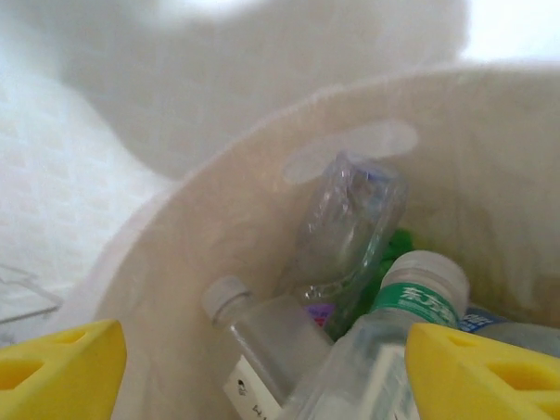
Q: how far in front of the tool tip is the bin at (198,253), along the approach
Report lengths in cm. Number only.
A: 12.2
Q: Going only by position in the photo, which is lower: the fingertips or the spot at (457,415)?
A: the spot at (457,415)
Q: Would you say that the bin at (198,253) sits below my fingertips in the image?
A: no
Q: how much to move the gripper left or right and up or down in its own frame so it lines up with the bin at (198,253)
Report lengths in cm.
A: 4.2 left and 5.3 down
